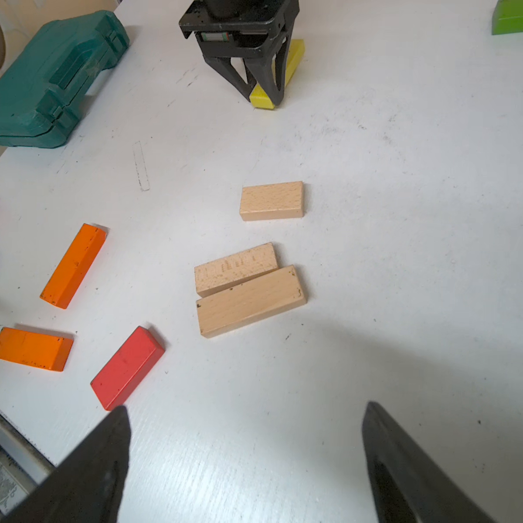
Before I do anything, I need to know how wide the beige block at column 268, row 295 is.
around 31 mm
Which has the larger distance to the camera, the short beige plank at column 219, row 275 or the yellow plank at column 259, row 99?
the yellow plank
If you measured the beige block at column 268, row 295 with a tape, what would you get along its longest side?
around 90 mm
